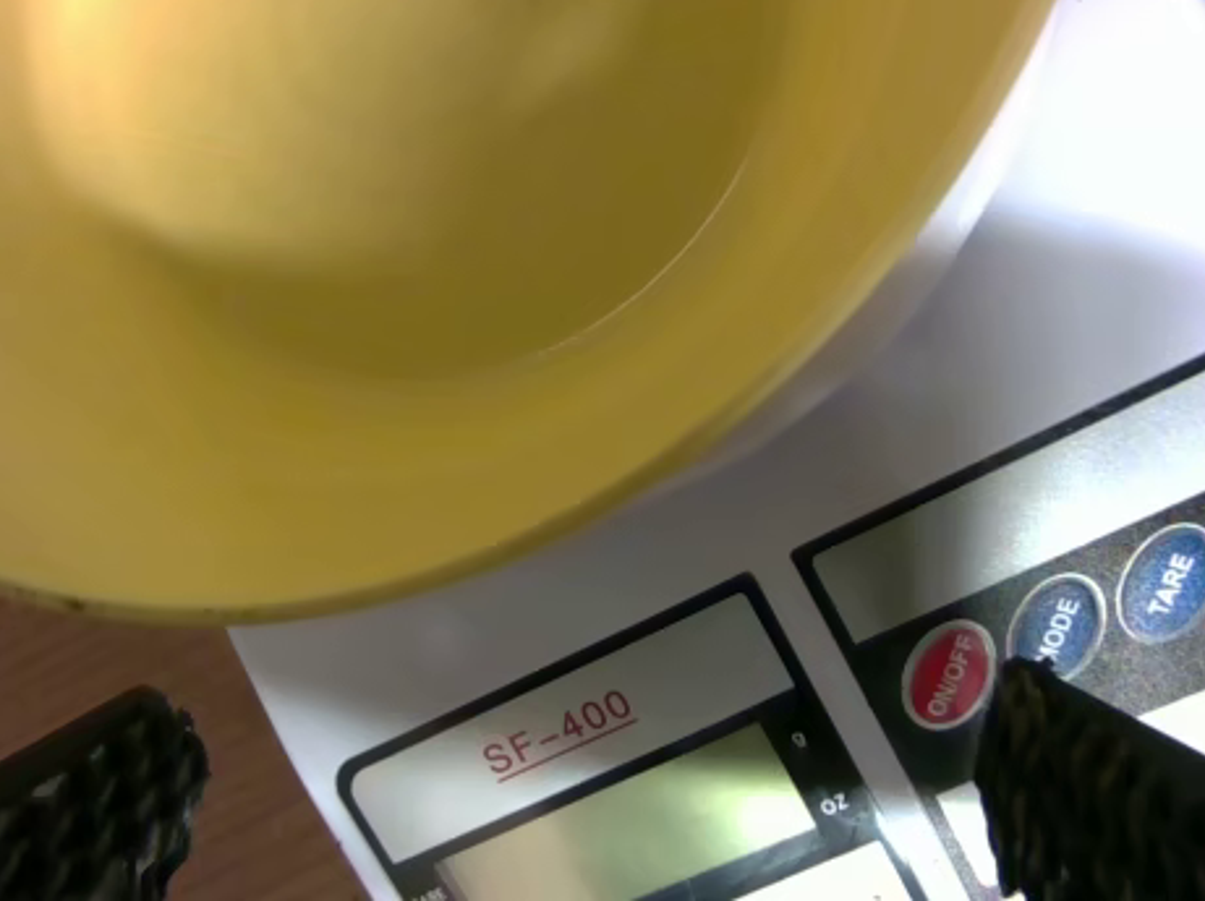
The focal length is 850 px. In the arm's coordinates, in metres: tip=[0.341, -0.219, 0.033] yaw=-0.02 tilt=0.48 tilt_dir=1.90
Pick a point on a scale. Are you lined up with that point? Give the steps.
Scale: at (660, 716)
Spot straight below the gripper: (607, 677)
Offset right in the picture: about 0.007 m
Offset up in the picture: about -0.006 m
Picture right, in the arm's axes = (cos(yaw), sin(yaw)) = (cos(-0.02), sin(-0.02)) = (1.000, -0.020)
Picture up, in the arm's axes = (-sin(yaw), cos(yaw)) = (0.020, 1.000)
Move = offset right * picture right + offset up * picture up = 0.007 * (1.000, -0.020) + (-0.006) * (0.020, 1.000) = (0.007, -0.006) m
New position = tip + move = (0.341, -0.219) + (0.007, -0.006) = (0.348, -0.225) m
Distance to move = sqrt(0.007^2 + (-0.006)^2) = 0.009 m
Lined up (within 0.02 m)? 0.009 < 0.02, so yes
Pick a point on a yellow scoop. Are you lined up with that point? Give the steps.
Yellow scoop: at (286, 262)
Spot straight below the gripper: (607, 677)
Offset right in the picture: about -0.036 m
Offset up in the picture: about 0.053 m
Picture right, in the arm's axes = (cos(yaw), sin(yaw)) = (cos(-0.02), sin(-0.02)) = (1.000, -0.020)
Picture up, in the arm's axes = (-sin(yaw), cos(yaw)) = (0.020, 1.000)
Move = offset right * picture right + offset up * picture up = -0.036 * (1.000, -0.020) + 0.053 * (0.020, 1.000) = (-0.035, 0.054) m
New position = tip + move = (0.341, -0.219) + (-0.035, 0.054) = (0.306, -0.165) m
Distance to move = sqrt((-0.035)^2 + 0.054^2) = 0.064 m
Lined up (within 0.02 m)? 0.064 >= 0.02, so no
